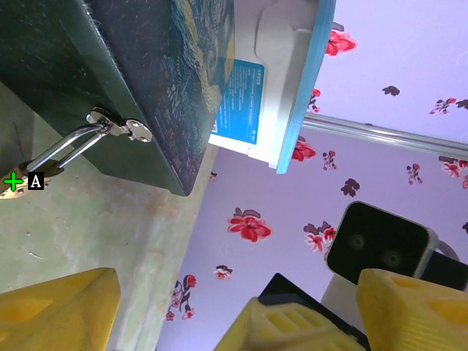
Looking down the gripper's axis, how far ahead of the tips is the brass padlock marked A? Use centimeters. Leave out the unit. 6.4
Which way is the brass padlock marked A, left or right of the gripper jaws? left
